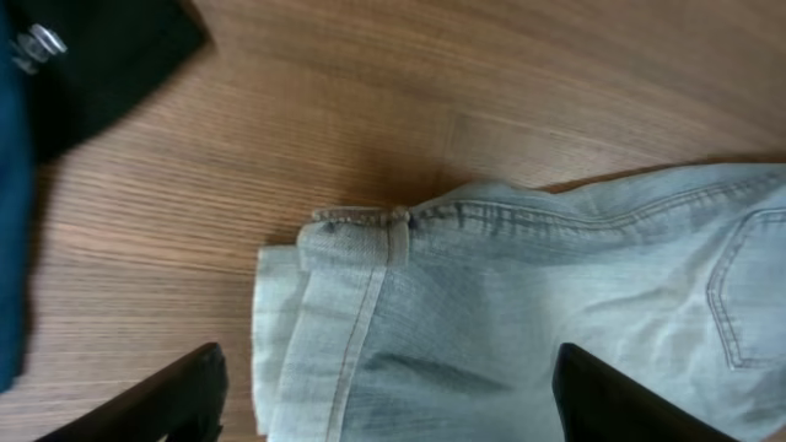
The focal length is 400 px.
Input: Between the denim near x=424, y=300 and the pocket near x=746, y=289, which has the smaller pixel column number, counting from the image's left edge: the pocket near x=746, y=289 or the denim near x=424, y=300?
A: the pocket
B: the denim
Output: B
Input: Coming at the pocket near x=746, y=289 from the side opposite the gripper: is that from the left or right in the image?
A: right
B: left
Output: A
